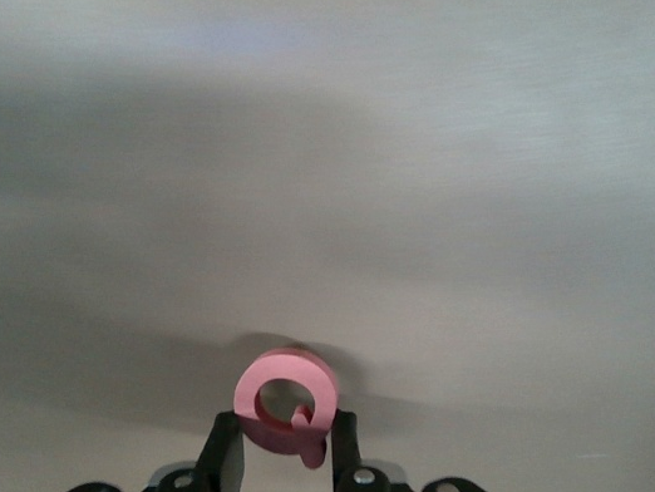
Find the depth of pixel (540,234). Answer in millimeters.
156 millimeters.
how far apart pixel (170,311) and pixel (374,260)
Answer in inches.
2.8 inches.
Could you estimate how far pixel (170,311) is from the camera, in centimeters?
16.1 centimeters.
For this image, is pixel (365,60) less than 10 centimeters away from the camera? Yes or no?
No.
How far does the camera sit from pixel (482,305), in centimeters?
16.2 centimeters.
